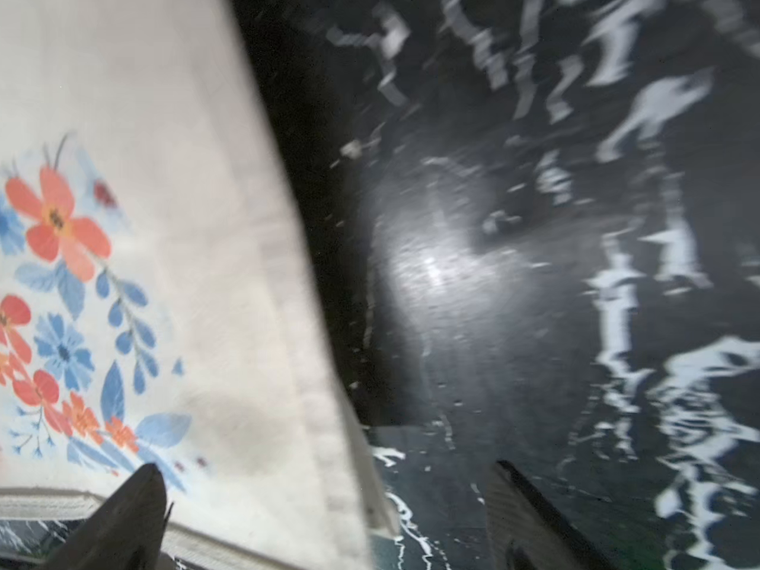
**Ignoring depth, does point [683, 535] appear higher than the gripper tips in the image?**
No.

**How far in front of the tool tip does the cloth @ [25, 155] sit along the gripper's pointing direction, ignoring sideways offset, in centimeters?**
Around 6.9 cm.

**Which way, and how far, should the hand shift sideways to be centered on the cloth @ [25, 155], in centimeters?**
Left 10.1 cm.

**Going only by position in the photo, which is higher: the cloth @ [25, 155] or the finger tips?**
The cloth @ [25, 155].

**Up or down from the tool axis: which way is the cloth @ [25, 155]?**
Up.

